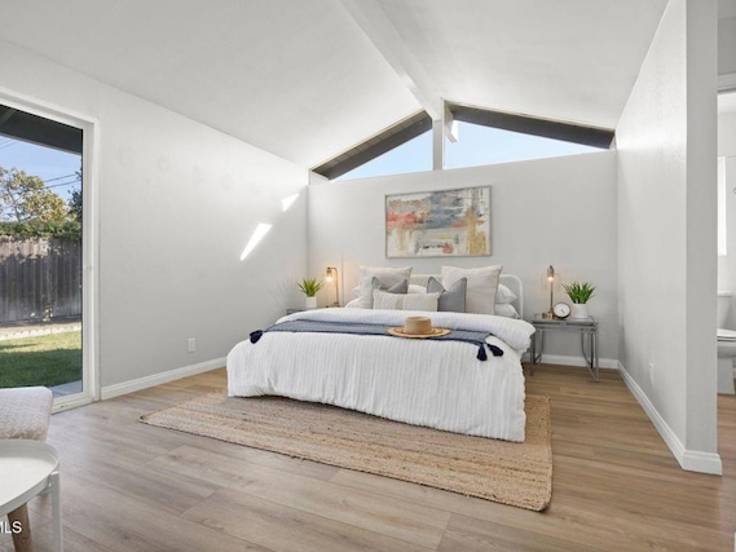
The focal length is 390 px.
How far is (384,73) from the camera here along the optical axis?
13.8 ft

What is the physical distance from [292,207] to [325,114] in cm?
132

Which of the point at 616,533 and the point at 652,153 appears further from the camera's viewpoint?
the point at 652,153

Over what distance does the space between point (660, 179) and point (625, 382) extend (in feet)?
6.28

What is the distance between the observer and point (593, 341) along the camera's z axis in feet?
12.0

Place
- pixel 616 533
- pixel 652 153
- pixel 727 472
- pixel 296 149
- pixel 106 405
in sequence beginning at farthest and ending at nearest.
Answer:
pixel 296 149 → pixel 106 405 → pixel 652 153 → pixel 727 472 → pixel 616 533

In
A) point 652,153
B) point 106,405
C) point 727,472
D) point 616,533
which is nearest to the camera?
point 616,533

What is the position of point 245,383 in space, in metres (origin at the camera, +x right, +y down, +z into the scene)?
(-0.95, 0.83, 3.10)

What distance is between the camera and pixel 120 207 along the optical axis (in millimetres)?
3374

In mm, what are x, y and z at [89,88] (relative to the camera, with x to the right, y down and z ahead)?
(-2177, -1471, 3165)

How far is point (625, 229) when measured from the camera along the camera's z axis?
354cm

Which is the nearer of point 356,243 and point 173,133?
point 173,133

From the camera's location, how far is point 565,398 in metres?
3.04

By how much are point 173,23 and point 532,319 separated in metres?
3.92

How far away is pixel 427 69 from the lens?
13.3 feet

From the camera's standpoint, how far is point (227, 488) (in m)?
1.88

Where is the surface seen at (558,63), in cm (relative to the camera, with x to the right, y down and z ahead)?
(159, -177, 324)

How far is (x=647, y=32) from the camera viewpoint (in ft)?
8.41

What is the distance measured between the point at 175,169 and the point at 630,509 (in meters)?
4.17

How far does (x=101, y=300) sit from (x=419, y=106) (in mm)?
4092

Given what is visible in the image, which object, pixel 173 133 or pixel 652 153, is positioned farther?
pixel 173 133

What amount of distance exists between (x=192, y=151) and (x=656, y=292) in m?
4.13

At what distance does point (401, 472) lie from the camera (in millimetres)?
1965
